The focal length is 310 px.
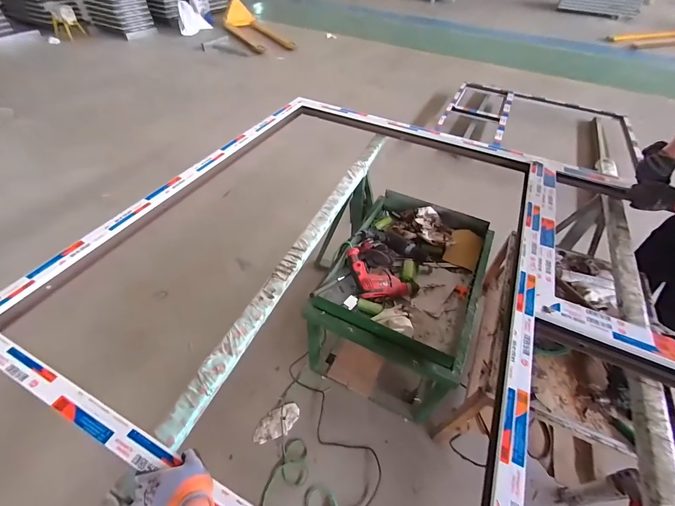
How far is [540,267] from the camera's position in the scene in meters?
0.97

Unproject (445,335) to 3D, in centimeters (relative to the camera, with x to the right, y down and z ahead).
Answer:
(35.5, 27.3, 102.9)

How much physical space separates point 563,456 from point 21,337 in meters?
2.41

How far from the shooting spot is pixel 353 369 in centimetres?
154.3

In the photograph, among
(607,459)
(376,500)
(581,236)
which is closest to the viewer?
(607,459)

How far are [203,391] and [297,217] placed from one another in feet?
6.80

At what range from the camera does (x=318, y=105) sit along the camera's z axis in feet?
5.60

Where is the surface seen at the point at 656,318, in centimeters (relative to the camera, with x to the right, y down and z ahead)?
(121.5, 25.0, 118.4)

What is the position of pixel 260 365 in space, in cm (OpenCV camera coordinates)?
(-41.0, 59.6, 166.5)

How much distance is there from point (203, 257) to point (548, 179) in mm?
2503

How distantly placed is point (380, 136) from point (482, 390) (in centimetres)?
126.0

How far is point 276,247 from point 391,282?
5.988 ft

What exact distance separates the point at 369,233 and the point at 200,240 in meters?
1.96

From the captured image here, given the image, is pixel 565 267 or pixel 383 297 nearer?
pixel 383 297

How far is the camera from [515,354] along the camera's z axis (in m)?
0.77

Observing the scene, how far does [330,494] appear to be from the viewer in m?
1.29

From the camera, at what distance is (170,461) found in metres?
0.59

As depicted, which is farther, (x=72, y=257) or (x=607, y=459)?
(x=607, y=459)

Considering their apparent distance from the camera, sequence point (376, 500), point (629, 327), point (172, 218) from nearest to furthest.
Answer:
point (629, 327) < point (376, 500) < point (172, 218)

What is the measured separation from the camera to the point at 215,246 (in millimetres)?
2744

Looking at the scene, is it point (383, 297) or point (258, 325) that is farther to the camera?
point (383, 297)

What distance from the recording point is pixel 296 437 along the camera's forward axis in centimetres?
142.4

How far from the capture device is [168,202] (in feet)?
3.87
